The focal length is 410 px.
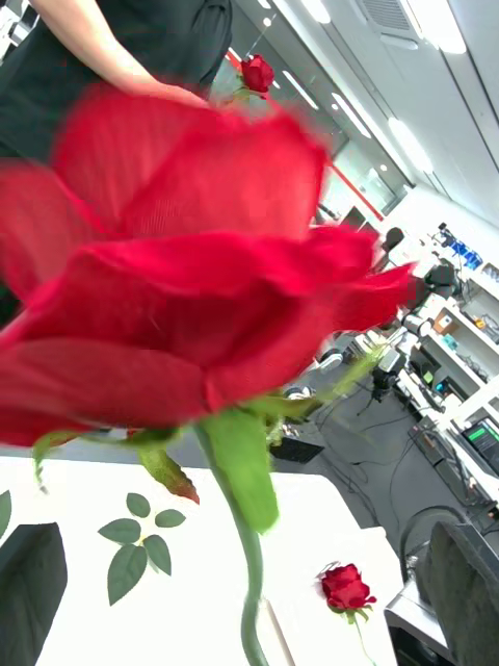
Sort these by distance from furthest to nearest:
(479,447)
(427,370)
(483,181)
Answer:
(483,181)
(427,370)
(479,447)

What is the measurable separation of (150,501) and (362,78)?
19.418 ft

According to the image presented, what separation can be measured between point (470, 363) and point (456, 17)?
362.8cm

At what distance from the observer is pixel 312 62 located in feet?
18.342

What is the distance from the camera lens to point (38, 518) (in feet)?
1.588

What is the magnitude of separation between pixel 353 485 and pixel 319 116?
518.0cm

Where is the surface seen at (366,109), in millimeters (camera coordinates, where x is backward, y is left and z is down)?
(-5673, -1672, -3139)

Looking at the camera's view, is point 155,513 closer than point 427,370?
Yes

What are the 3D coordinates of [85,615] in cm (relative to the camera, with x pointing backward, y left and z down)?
(-44.1, 17.7, 30.9)

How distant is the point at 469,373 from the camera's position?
5.041 meters

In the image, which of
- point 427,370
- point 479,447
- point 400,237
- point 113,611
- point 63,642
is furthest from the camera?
point 427,370

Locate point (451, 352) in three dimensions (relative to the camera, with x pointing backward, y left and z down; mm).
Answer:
(-5143, -2590, 240)

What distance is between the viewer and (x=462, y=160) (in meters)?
4.846

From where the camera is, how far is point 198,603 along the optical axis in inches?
21.36

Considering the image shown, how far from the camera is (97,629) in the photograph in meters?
0.438

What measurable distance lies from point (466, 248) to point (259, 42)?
12.843ft

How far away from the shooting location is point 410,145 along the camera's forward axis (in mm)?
5406

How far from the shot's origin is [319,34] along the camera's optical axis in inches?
199.06

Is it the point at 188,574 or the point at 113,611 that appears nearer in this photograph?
the point at 113,611

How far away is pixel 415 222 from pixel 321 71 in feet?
8.139

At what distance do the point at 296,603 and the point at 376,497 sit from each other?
8.310 feet

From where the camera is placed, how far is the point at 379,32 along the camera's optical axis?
3.875m

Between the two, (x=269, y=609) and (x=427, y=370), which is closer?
(x=269, y=609)
